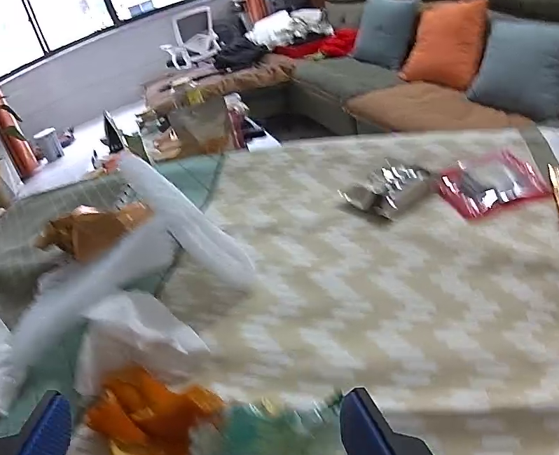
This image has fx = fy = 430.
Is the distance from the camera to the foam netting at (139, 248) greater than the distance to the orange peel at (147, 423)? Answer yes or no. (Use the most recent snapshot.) yes
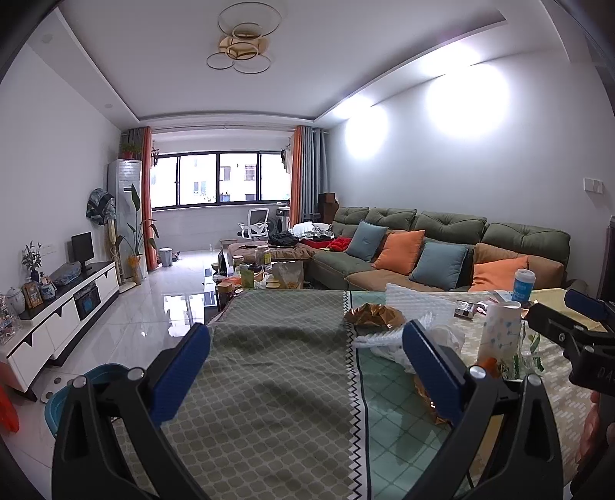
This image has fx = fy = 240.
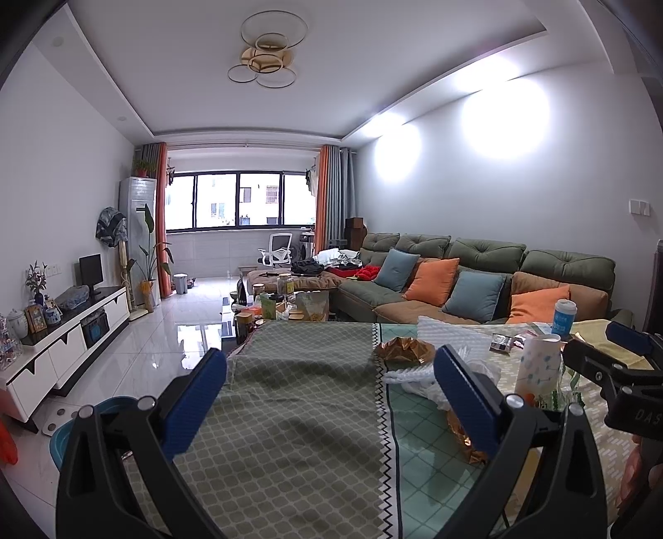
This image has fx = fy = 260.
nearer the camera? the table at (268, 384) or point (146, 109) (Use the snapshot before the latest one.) table at (268, 384)
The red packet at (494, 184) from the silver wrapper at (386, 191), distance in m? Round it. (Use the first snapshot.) 0.08
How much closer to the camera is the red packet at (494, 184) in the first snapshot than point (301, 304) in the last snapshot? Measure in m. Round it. 0.95
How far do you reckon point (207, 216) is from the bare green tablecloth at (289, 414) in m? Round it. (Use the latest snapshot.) 5.06
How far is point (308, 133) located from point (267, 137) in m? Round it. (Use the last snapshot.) 0.60
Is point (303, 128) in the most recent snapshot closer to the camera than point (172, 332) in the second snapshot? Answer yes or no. no
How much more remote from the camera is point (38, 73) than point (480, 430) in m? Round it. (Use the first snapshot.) 3.98
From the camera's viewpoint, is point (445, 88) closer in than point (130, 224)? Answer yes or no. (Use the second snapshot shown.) yes
